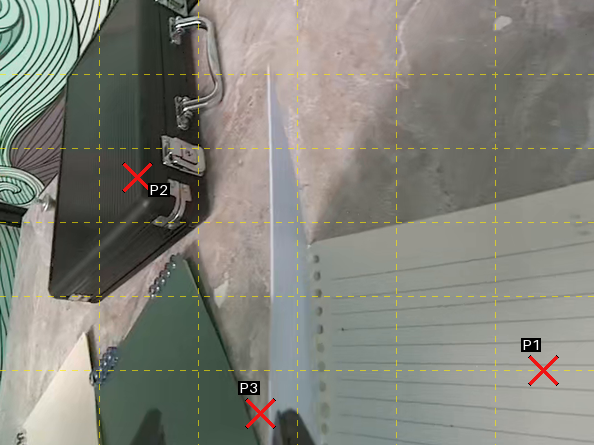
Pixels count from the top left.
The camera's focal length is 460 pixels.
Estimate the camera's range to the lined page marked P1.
0.215 m
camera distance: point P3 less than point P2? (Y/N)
Y
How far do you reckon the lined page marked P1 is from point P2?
0.275 m
